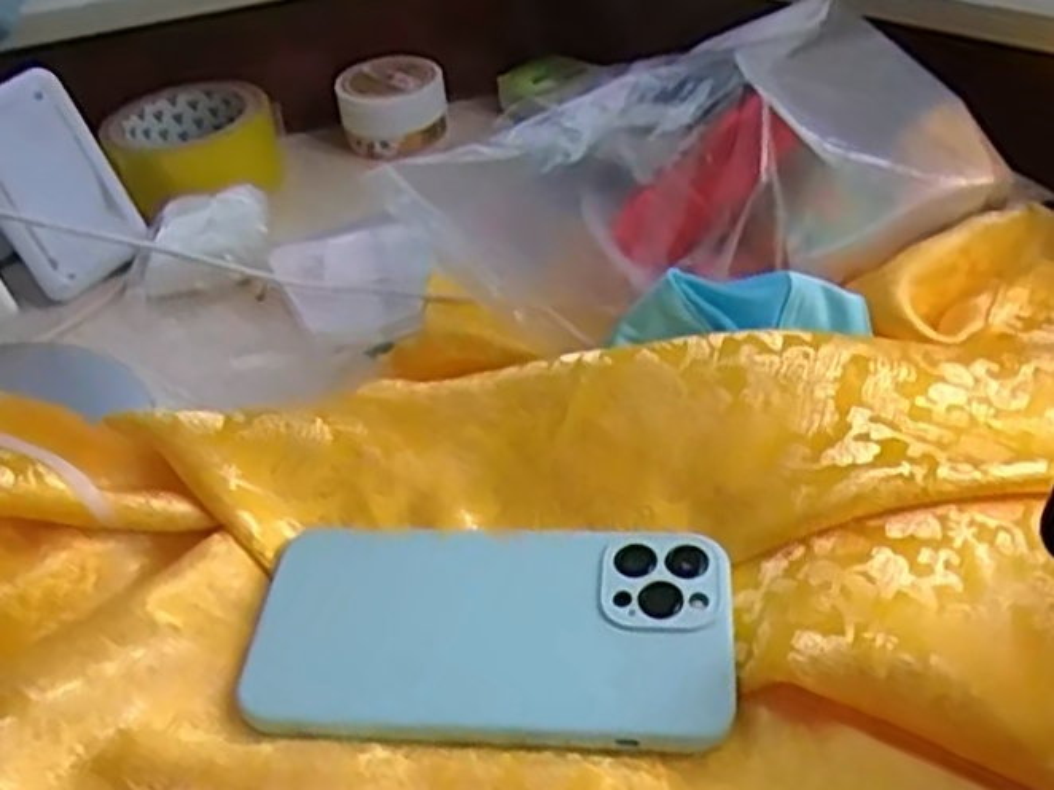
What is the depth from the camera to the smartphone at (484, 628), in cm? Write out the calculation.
Edges: (254, 628), (733, 647)
Actual size parallel to the image plane: about 16.5 cm
Size in the image = sqrt((733 - 254)^2 + (647 - 628)^2) = 479 px
Focal length: about 1070 px
Distance = focal length * actual size / size in the image = 1070 * 16.5 / 479 = 36.9 cm
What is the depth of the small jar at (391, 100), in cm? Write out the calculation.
Edges: (337, 105), (448, 105)
Actual size parallel to the image plane: about 6.9 cm
Size in the image = 448 - 337 = 111 px
Distance = focal length * actual size / size in the image = 1070 * 6.9 / 111 = 66.5 cm
